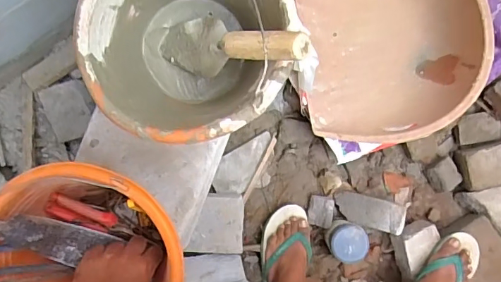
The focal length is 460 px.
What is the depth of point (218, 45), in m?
0.566
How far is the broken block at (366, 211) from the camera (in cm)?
117.0
